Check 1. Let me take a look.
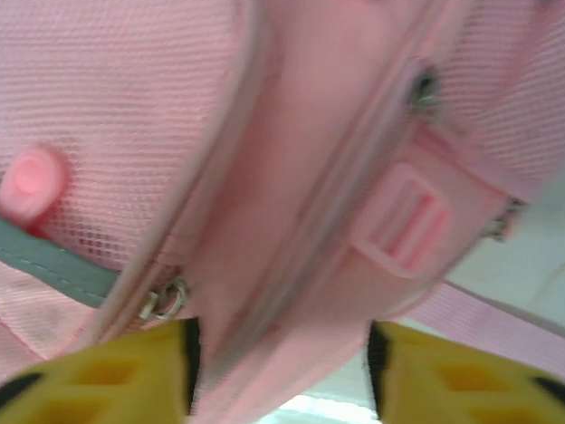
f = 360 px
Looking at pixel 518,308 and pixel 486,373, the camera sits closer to pixel 486,373.
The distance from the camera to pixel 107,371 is 7.2 cm.
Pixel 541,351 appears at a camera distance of 18.2 cm.
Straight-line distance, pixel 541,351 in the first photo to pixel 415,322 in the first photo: 6.3 cm.
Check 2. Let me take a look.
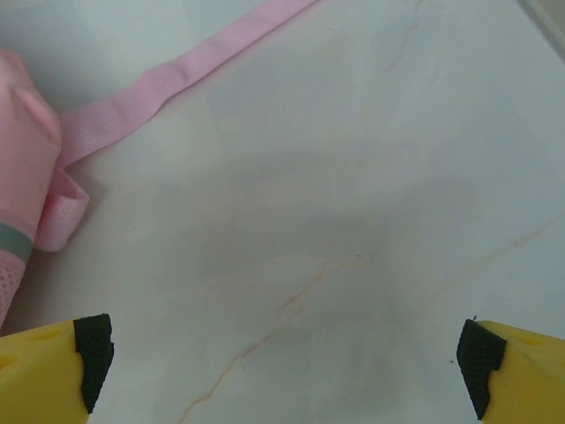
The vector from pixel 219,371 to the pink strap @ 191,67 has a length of 16.5 cm.
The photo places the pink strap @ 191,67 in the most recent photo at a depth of 20.8 cm.
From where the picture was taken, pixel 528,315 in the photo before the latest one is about 18.4 cm away.
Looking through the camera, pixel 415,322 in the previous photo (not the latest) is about 19.2 cm away.
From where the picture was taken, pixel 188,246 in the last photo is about 16.8 cm away.
